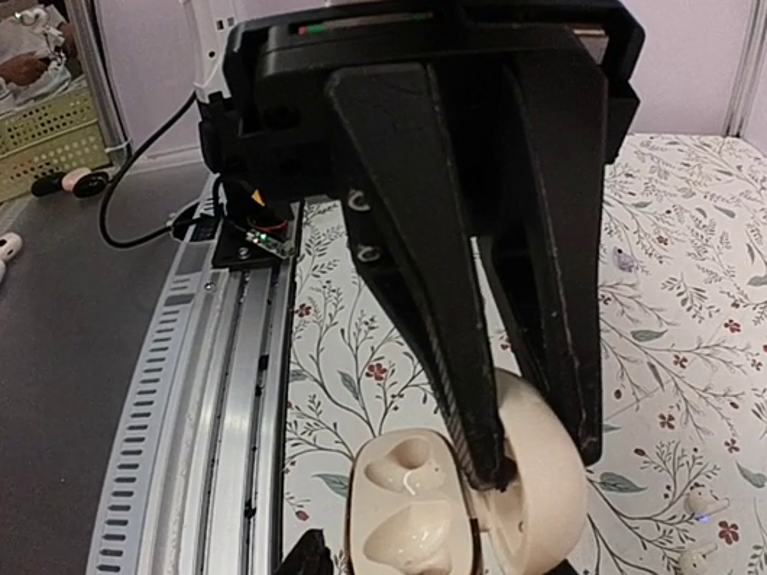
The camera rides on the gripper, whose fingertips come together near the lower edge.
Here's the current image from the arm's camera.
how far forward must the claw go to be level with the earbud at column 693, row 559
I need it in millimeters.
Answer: 80 millimeters
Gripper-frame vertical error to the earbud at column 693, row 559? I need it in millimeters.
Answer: Down by 154 millimeters
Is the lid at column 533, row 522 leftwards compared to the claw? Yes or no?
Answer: No
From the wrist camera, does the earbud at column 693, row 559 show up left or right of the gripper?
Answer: Right
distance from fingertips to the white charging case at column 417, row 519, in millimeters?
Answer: 24 millimeters
